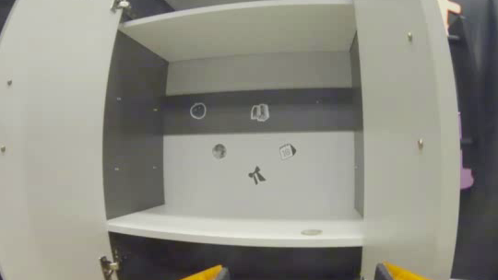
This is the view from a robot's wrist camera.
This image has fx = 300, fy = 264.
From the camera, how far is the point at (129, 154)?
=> 63.2 cm.
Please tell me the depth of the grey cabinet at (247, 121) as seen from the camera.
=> 77.6 cm.
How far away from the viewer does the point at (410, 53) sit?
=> 21.0 cm.
